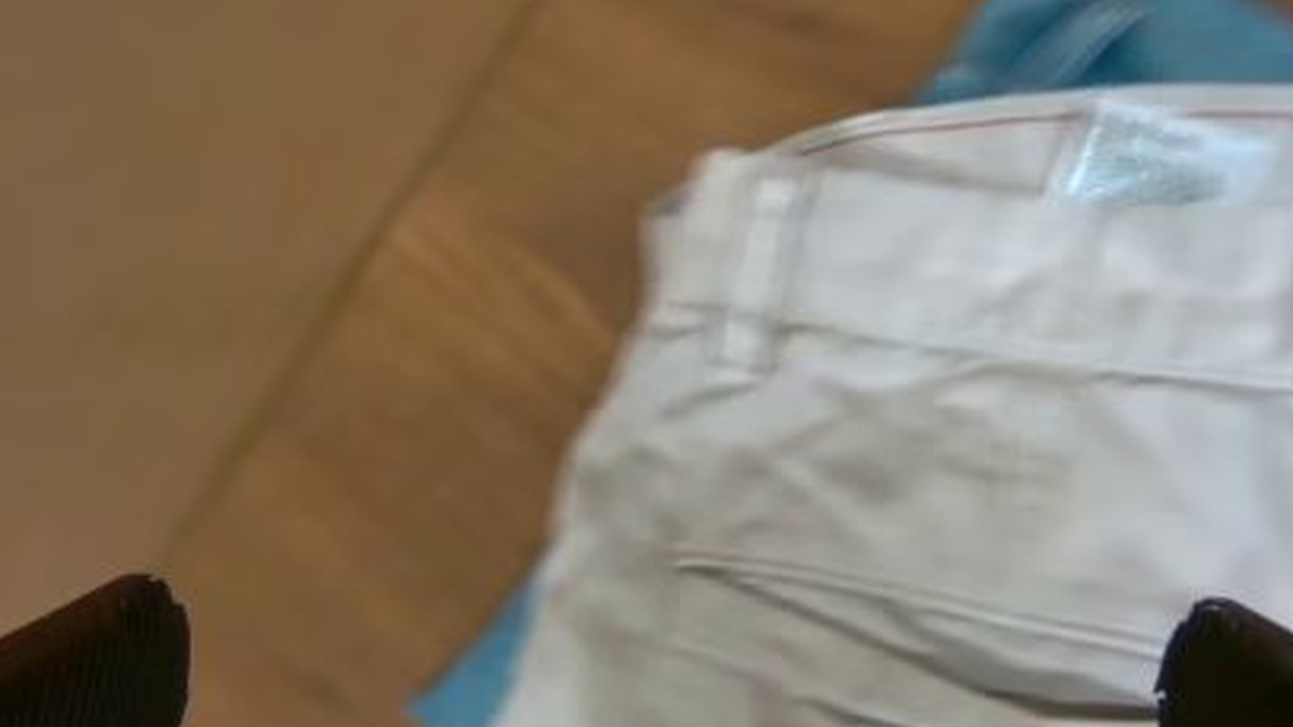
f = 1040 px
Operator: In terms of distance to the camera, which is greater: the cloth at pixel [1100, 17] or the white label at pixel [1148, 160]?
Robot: The cloth.
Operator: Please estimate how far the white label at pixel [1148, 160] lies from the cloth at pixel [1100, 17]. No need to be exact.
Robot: 11 cm.
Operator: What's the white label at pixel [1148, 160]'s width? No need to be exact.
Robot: 2 cm.
